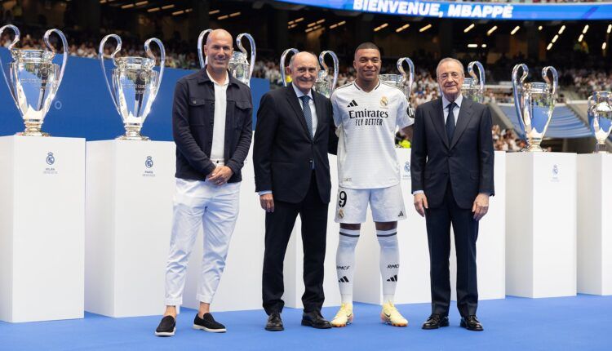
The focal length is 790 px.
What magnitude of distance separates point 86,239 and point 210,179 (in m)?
1.35

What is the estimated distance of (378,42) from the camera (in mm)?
33375

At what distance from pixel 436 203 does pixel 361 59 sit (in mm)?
960

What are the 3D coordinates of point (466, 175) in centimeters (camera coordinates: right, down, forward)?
(94, 0, 466)

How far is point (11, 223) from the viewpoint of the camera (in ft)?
15.3

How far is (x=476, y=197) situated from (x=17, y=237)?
271cm

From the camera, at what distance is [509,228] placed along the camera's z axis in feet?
21.4

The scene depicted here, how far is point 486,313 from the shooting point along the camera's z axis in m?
5.36

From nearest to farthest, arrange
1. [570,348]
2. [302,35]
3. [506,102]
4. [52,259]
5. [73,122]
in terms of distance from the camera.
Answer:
[570,348]
[52,259]
[73,122]
[506,102]
[302,35]

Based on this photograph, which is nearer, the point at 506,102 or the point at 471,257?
the point at 471,257

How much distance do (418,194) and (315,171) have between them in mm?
650

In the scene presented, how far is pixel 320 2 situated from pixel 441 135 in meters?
19.9

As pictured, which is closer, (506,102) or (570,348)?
(570,348)

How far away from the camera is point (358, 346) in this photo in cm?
402

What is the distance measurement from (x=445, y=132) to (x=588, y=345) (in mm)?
1439

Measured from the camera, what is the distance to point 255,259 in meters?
5.48

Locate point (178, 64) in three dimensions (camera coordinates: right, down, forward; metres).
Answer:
(-3.10, -2.69, 19.30)

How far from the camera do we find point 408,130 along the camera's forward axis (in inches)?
197

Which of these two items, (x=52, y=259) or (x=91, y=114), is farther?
(x=91, y=114)

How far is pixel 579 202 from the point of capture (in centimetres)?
687

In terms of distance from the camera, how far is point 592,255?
6738 mm

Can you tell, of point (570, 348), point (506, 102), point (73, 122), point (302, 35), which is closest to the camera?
point (570, 348)

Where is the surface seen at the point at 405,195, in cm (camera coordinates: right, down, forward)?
(75, 15, 597)
